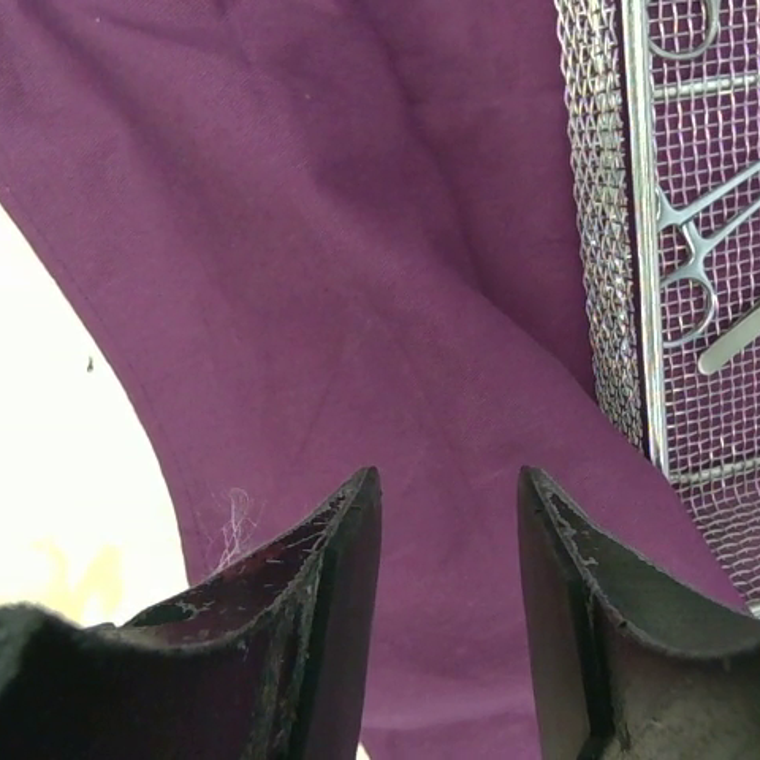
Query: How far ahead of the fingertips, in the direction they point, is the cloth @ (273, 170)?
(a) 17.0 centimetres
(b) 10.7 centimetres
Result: b
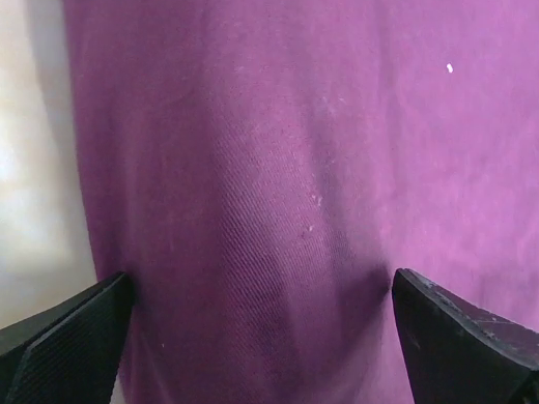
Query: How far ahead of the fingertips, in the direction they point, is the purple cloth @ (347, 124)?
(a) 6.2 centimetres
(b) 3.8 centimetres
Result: b
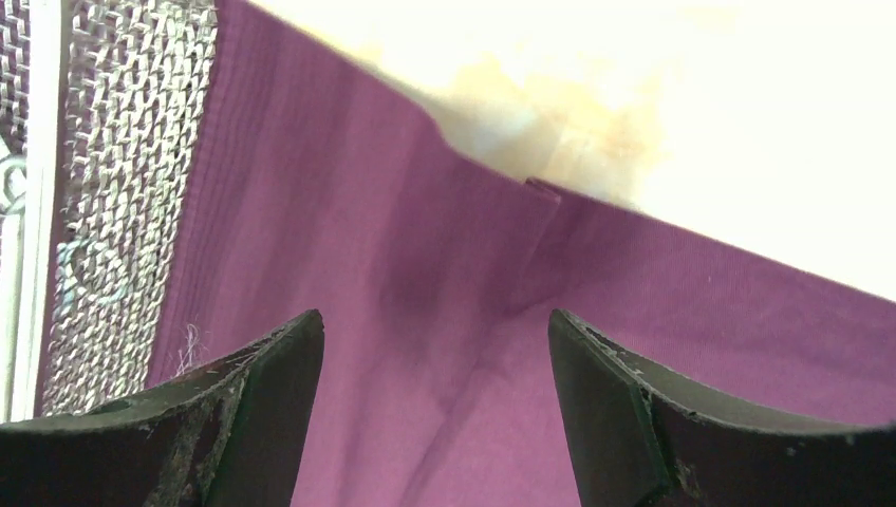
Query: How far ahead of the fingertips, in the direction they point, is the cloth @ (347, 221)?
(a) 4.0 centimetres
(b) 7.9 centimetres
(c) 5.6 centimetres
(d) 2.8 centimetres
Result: a
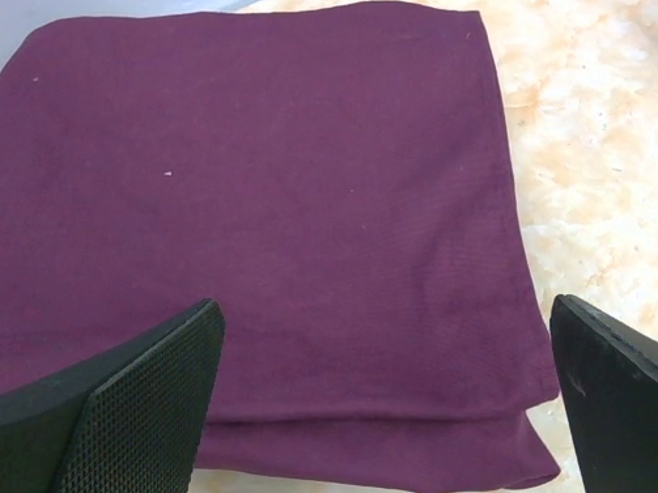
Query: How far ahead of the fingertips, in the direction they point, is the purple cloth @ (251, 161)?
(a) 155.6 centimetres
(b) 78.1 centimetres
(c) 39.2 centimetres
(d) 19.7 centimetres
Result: d
